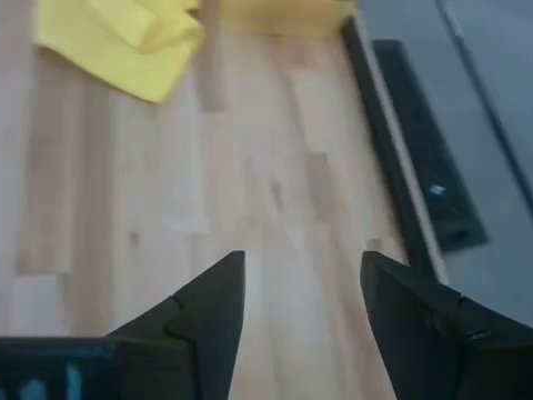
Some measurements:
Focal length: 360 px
**Question:** tool tip to the yellow towel @ (x=131, y=39), distance please
**Answer:** 42.8 cm.

